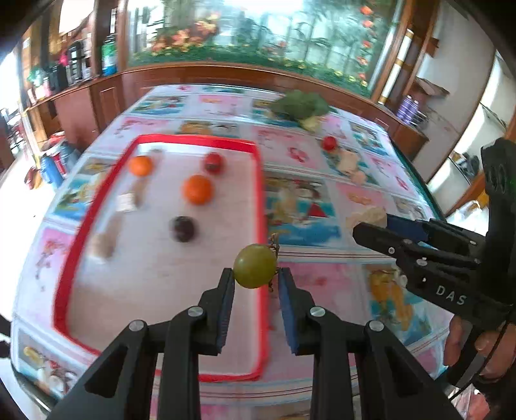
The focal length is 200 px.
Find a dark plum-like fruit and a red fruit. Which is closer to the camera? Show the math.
Dark plum-like fruit: pixel (183, 228), depth ≈ 18.6 cm
Red fruit: pixel (213, 162), depth ≈ 24.5 cm
Depths: 18.6 < 24.5
Closer: dark plum-like fruit
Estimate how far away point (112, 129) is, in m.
0.29
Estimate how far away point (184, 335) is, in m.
0.06
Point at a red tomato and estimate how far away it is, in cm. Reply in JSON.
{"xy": [329, 143], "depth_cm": 36.3}
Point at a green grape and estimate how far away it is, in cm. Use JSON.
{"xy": [255, 266], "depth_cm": 10.7}
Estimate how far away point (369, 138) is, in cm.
48.2
